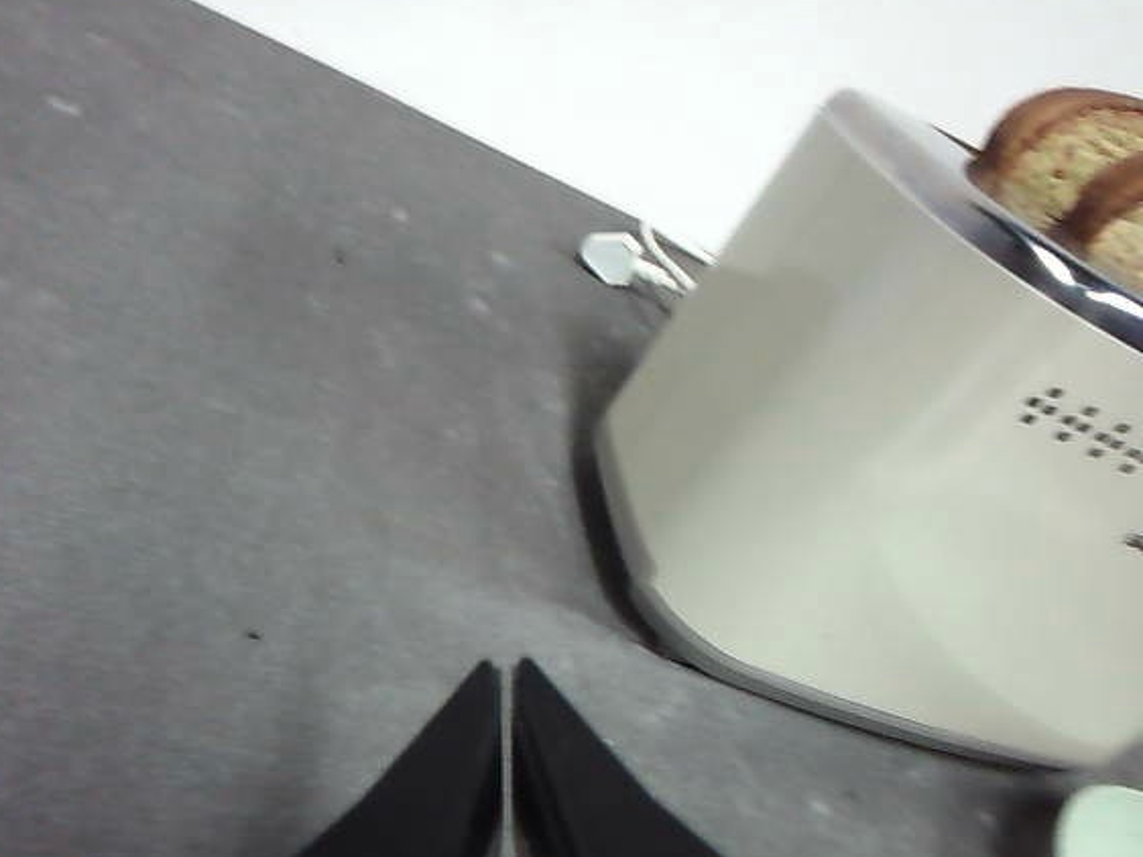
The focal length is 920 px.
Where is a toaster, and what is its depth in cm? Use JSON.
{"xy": [869, 452], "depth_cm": 27.4}
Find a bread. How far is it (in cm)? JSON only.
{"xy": [1064, 135], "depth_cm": 31.7}
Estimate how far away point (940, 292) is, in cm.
25.3
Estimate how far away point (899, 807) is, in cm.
34.2
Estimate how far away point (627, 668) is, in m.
0.33
